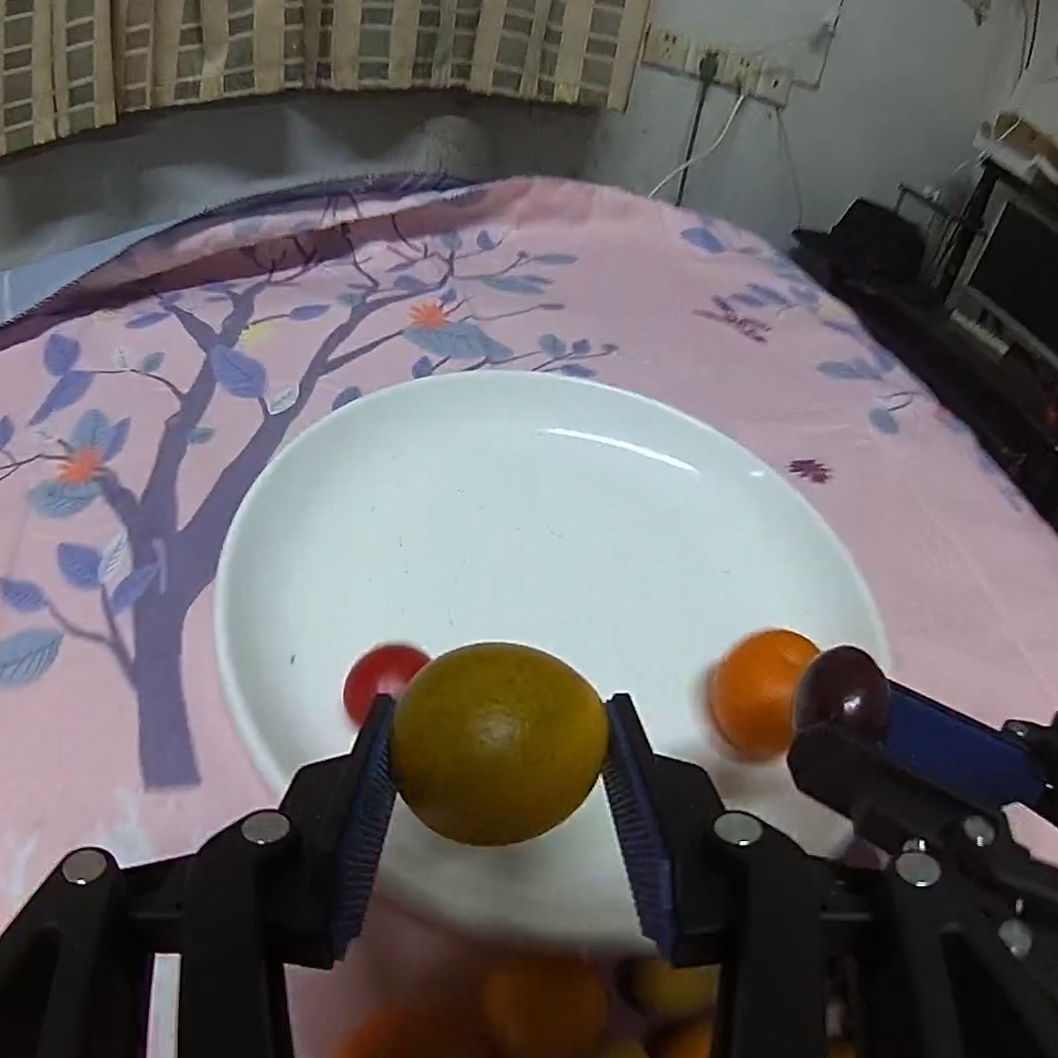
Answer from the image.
Prompt: Does the orange located at (760, 704) miss out on being the less distant of it and the plum from the lens?
Response: Yes

Prompt: Which has fewer pixel columns between it and the image's left edge: the yellow-green citrus fruit located at (499, 741) or the plum?
Response: The yellow-green citrus fruit

Prompt: With only rightward moves allowed in the camera's view, which of the yellow-green citrus fruit located at (499, 741) or the orange located at (760, 704) should be moved to close the gap between them?
Response: The yellow-green citrus fruit

Prompt: Under the rule 'ignore the orange located at (760, 704) unless it is the farther of it and the plum from the lens', is the orange located at (760, 704) ignored?
Response: No

Prompt: Which side of the plum do I nudge, left or right, so it ends up closer to the middle of the image?
Response: Right

